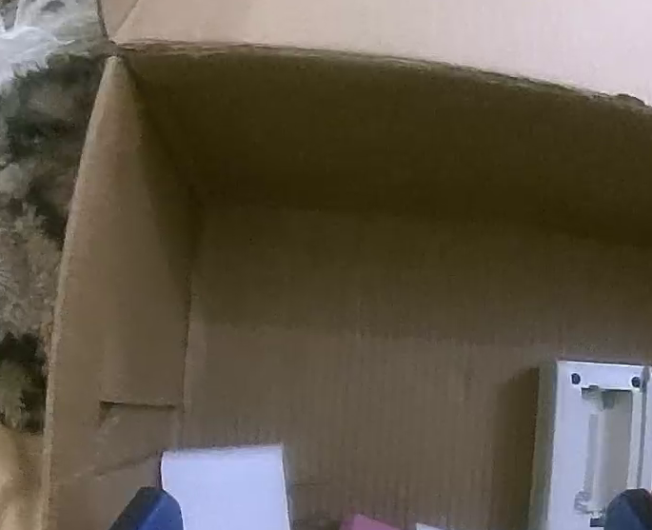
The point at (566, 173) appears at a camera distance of 16.7 centimetres.
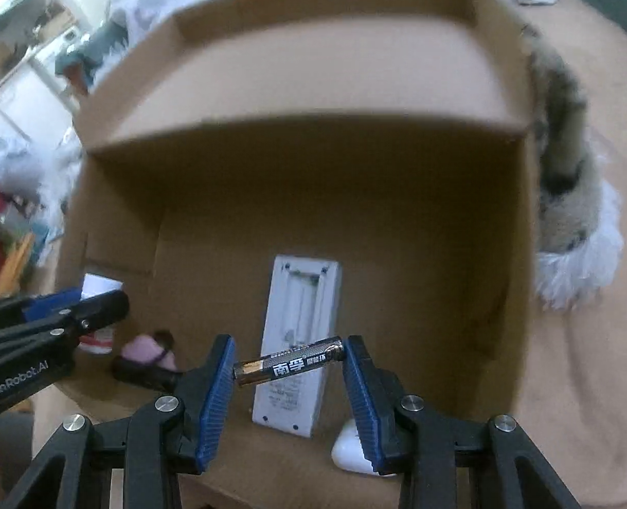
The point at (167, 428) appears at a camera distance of 6.6 centimetres.
